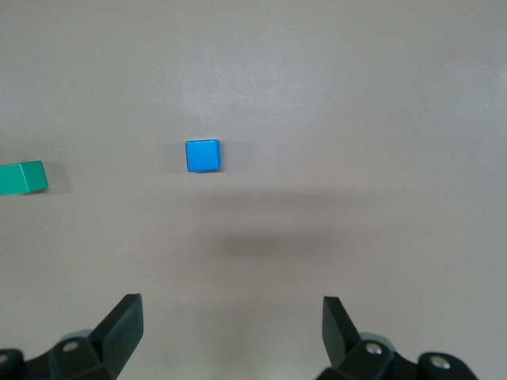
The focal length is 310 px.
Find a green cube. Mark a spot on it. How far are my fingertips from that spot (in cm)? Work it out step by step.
Where the fingertips would meet: pixel (235, 302), depth ≈ 16.4 cm
Green cube: pixel (23, 177), depth ≈ 50.1 cm
Forward = object depth - fingertip depth = 50.1 - 16.4 = 33.7 cm
Right of the fingertips ≈ -37.3 cm
Down from the fingertips ≈ -8.2 cm
Distance = sqrt(forward^2 + right^2 + down^2) = sqrt(33.7^2 + (-37.3)^2 + (-8.2)^2) = 50.9 cm
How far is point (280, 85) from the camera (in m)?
0.522
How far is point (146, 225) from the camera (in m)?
0.565
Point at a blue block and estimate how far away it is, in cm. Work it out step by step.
Location: (202, 156)
Edge pixels: (185, 157), (220, 155)
Apparent size = sqrt((220 - 185)^2 + (157 - 155)^2) = 35 px
True size ≈ 5.7 cm
Distance = focal length * true size / apparent size = 310 * 5.7 / 35 = 50.5 cm
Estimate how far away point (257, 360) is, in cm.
61.5
